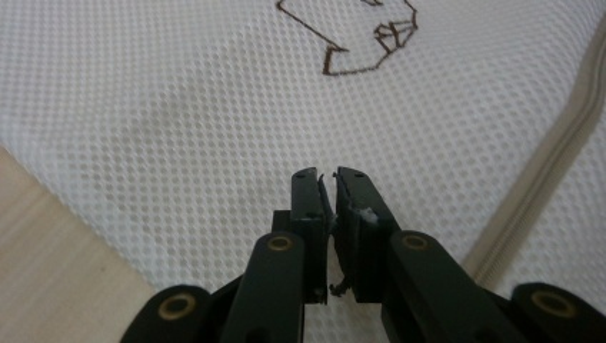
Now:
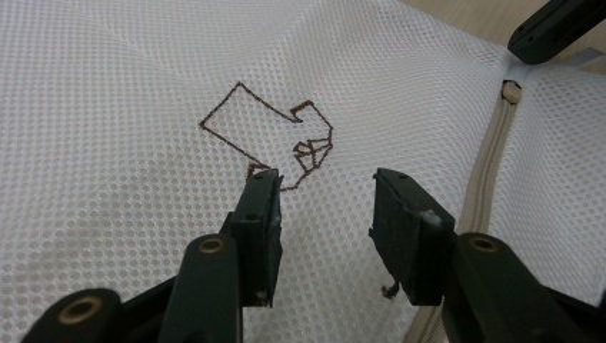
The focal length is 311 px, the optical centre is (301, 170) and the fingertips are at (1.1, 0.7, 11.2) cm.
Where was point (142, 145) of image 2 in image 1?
[221, 24]
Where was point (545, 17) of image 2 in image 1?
out of view
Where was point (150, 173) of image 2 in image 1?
[230, 52]
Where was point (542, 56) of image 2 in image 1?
out of view
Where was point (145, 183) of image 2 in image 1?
[226, 62]
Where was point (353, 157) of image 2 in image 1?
[441, 38]
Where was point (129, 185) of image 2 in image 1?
[212, 63]
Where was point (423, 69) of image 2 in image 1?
out of view
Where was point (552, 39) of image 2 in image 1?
out of view
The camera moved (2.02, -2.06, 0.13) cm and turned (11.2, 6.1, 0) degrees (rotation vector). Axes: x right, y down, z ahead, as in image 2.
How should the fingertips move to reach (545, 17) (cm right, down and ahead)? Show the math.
Same point in image 1: out of view, so can't triangulate
Estimated depth ≈ 17.7 cm
Right of the camera ≈ 14.1 cm
Down from the camera ≈ -8.8 cm
Offset = (right, down, depth) − fingertips = (14.1, -8.8, 17.7) − (1.1, 0.7, 11.2) = (13.0, -9.5, 6.5) cm
Would the fingertips close on that exact spot? no
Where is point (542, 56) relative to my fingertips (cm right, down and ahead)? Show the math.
Same point in image 1: out of view, so can't triangulate
Estimated depth ≈ 18.6 cm
Right of the camera ≈ 14.6 cm
Down from the camera ≈ -6.9 cm
Offset = (right, down, depth) − fingertips = (14.6, -6.9, 18.6) − (1.1, 0.7, 11.2) = (13.5, -7.6, 7.4) cm
Would the fingertips close on that exact spot? no
